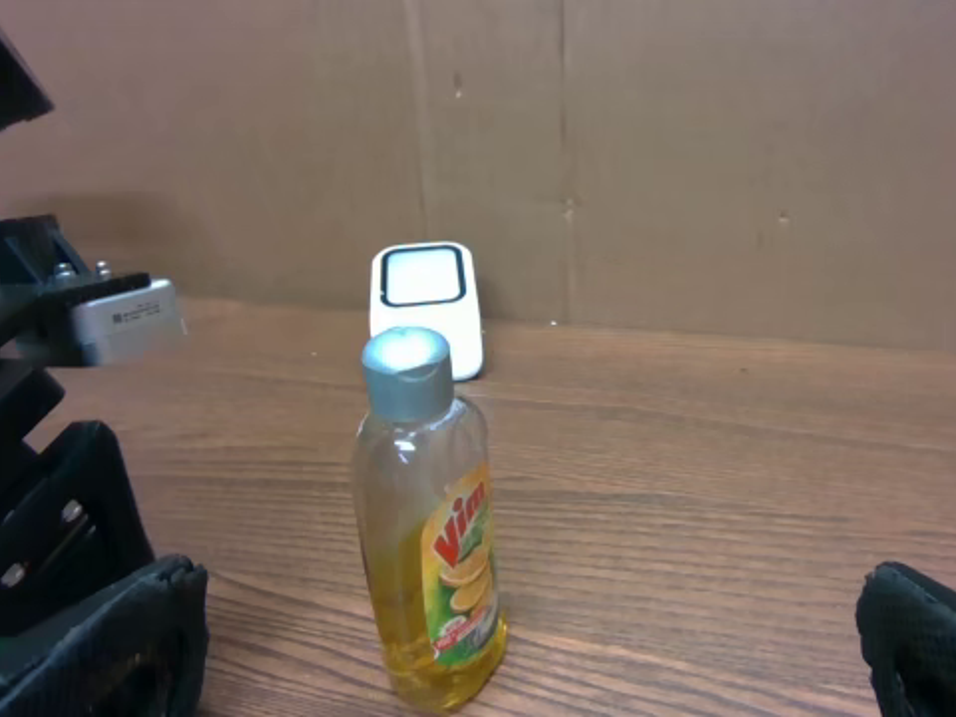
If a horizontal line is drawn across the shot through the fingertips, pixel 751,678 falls below it.
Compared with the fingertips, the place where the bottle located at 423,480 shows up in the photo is higher.
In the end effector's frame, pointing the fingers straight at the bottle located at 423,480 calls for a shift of 5 cm to the left and 7 cm down.
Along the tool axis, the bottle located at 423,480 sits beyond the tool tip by 12 cm.
